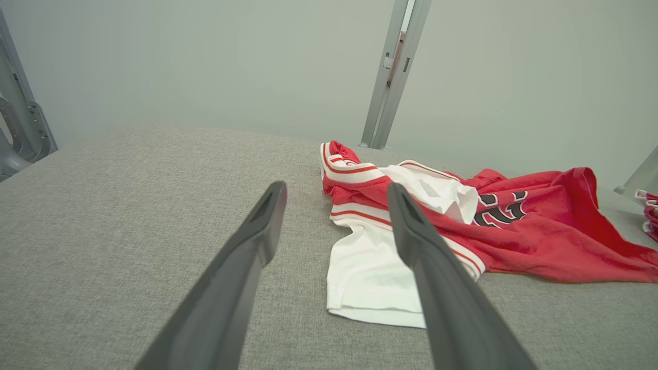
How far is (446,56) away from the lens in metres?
0.640

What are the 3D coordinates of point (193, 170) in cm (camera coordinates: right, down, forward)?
(-16.6, -0.7, 30.8)

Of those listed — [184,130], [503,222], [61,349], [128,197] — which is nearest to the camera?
[61,349]

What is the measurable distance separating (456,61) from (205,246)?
2.342 ft

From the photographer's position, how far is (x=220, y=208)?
259 millimetres

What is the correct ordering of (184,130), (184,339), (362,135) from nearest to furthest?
(184,339)
(184,130)
(362,135)

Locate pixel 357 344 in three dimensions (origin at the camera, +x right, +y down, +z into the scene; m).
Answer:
(0.021, 0.120, 0.175)

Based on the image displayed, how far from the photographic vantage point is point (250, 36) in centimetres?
62.1

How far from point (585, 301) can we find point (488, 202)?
0.419ft

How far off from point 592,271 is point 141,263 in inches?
17.26

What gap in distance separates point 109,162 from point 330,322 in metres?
0.326

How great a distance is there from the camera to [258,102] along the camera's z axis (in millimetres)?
709

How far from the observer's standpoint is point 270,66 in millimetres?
659

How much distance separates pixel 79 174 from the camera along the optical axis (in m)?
0.278

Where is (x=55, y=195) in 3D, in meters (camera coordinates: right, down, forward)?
(-0.283, 0.020, 0.246)

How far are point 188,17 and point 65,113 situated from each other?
0.504m

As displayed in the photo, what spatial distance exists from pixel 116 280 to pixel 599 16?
3.482ft

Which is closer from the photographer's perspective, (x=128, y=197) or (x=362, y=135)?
(x=128, y=197)

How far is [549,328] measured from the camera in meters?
0.204

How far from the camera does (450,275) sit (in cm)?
6.6

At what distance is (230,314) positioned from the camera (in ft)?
0.197

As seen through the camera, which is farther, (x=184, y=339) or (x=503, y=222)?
(x=503, y=222)

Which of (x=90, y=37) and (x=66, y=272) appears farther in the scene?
(x=90, y=37)
